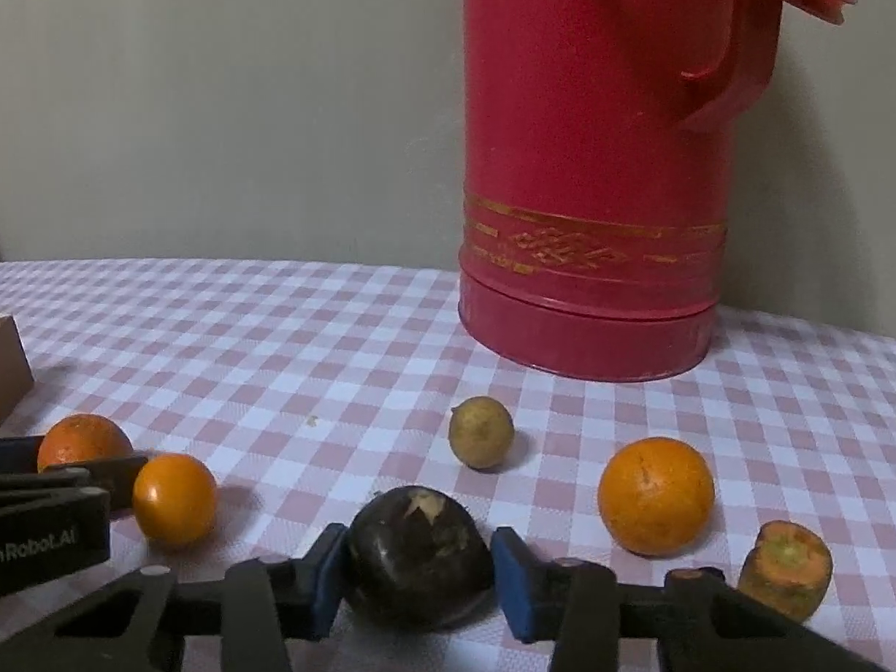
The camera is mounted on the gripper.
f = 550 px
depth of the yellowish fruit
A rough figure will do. 8 inches.
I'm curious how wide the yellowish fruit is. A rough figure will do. 1 inch.
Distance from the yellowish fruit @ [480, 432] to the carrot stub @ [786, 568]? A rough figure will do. 5 inches.
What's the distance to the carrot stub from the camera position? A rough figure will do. 5 inches.
